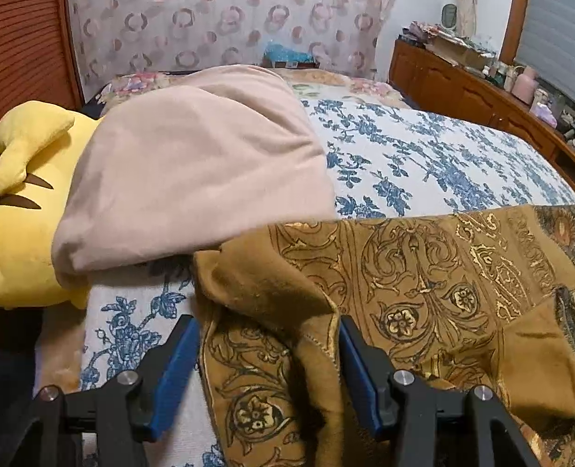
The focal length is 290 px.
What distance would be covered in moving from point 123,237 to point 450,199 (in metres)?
0.248

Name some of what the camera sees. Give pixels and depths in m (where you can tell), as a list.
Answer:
- garment (433, 274): 0.146 m
- yellow plush toy (15, 219)
- pink cloth (196, 163): 0.159 m

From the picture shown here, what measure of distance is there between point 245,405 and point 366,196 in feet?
0.543

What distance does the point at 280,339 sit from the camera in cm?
11.5

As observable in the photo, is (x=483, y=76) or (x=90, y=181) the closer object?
(x=90, y=181)

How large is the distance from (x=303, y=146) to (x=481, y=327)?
163 mm

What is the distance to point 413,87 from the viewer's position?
1.817 meters

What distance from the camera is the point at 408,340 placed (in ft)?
0.391

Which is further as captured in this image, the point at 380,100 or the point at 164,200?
the point at 380,100

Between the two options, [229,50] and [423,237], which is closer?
[423,237]

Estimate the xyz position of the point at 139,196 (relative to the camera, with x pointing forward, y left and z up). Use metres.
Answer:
(0.139, 0.079, 0.021)

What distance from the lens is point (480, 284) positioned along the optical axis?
0.483 feet

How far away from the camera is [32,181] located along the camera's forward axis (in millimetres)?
285

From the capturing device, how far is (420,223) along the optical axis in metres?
0.165

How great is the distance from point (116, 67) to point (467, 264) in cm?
219.4

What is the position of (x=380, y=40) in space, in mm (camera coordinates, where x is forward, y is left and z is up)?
(1803, -764, 1533)

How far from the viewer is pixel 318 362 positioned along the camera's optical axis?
97 millimetres

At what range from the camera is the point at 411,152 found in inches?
10.60
